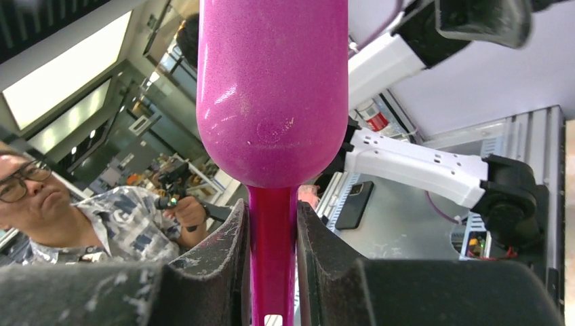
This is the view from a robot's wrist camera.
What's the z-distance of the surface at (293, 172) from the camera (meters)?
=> 0.098 m
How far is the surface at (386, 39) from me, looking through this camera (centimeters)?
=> 31.4 cm
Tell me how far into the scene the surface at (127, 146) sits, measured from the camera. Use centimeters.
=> 464.7 cm
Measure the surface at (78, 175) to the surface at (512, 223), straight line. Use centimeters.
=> 519.9 cm
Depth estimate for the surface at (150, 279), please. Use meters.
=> 0.032 m
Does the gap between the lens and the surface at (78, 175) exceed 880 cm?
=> No
